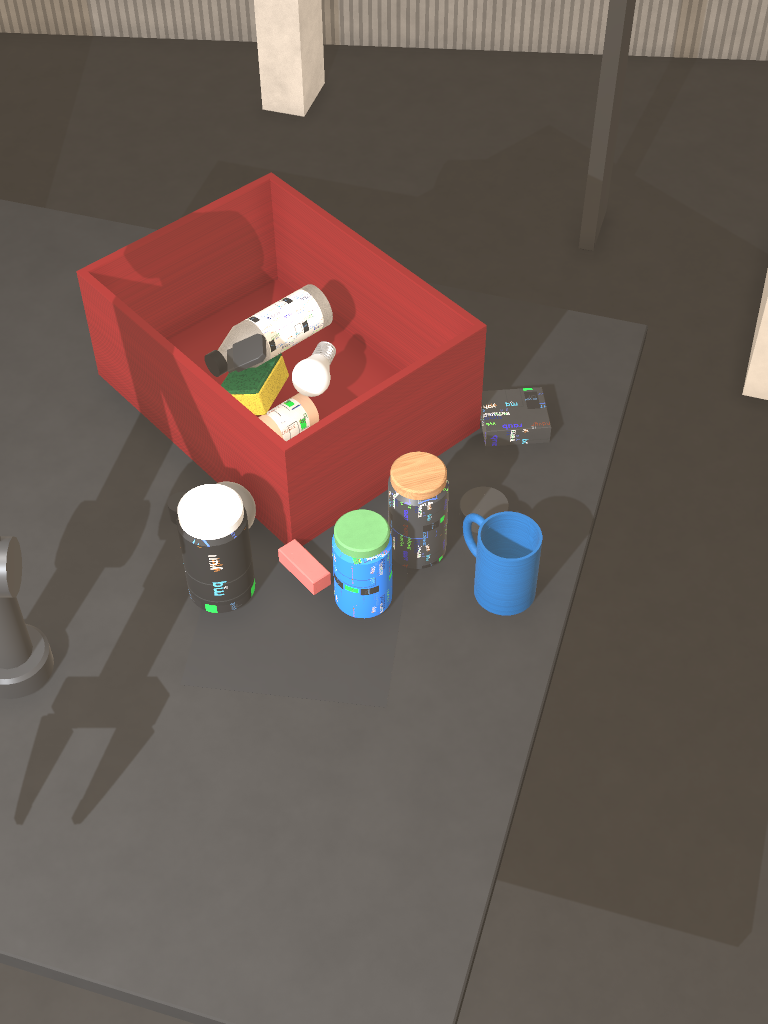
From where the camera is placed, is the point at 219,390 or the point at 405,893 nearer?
the point at 405,893

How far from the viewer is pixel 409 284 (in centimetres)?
168.6

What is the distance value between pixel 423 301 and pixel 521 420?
0.622 feet

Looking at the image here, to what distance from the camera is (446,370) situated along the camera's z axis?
1.620 metres

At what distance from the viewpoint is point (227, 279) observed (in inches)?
73.51

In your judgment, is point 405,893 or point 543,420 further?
point 543,420

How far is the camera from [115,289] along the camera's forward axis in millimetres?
1738

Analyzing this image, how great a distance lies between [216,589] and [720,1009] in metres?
1.099

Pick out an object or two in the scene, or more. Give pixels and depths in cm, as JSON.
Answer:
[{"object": "cylinder", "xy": [482, 504], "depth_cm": 164.1}, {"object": "jar", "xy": [362, 563], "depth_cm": 148.0}]

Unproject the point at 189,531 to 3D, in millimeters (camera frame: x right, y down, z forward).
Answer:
(-203, 20, 1466)

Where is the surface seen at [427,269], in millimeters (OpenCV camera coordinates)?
(100, -556, 3213)

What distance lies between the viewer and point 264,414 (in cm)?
170.2

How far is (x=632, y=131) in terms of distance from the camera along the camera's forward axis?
356.8 cm

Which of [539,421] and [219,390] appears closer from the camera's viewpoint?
[219,390]

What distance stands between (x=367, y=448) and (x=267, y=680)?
291 millimetres

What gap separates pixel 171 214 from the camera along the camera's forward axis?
10.998 ft

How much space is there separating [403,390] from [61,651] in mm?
476

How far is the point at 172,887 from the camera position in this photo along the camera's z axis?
134.9cm
